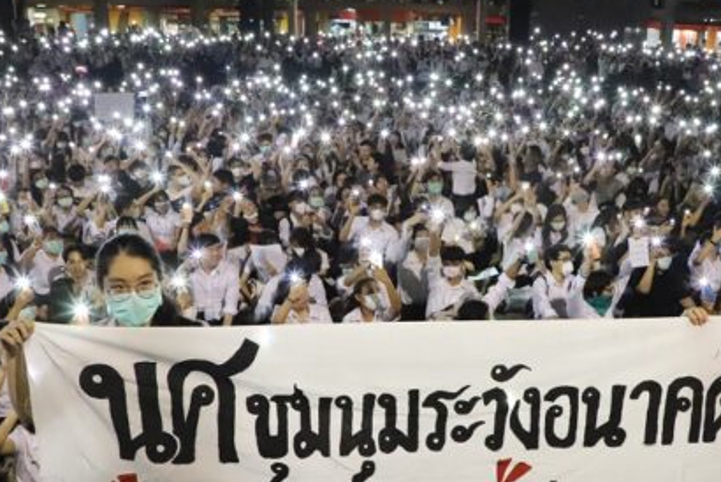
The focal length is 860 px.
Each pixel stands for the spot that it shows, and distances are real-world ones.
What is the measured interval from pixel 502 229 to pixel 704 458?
631 centimetres

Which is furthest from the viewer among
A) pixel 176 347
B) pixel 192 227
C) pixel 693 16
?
pixel 693 16

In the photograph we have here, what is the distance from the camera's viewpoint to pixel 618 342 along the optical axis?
3.48 m

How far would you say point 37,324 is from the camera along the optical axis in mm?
3450

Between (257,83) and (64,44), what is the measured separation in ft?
43.0

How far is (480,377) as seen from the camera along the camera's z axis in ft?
11.4

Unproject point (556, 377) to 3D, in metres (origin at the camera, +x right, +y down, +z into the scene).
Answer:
(0.81, 0.56, 3.48)

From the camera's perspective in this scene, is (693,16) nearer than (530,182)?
No

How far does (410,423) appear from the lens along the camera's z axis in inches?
138

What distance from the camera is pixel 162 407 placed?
3467 millimetres

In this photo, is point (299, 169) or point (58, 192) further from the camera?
point (299, 169)

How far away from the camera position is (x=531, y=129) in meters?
15.4

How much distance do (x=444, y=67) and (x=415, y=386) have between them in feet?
80.0

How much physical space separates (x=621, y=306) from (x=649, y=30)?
52.4 metres

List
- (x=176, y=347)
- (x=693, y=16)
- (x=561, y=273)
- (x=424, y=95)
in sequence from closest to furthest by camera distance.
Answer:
(x=176, y=347) < (x=561, y=273) < (x=424, y=95) < (x=693, y=16)

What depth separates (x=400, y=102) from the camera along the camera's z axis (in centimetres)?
1932

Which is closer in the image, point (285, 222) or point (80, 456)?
point (80, 456)

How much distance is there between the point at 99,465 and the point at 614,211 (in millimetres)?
7657

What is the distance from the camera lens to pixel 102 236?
914cm

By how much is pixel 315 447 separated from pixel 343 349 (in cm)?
43

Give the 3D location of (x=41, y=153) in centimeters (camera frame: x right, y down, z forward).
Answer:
(-471, -127, 1321)

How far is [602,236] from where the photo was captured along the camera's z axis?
8.70 meters

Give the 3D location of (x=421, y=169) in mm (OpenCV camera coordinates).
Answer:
(836, -967, 11793)
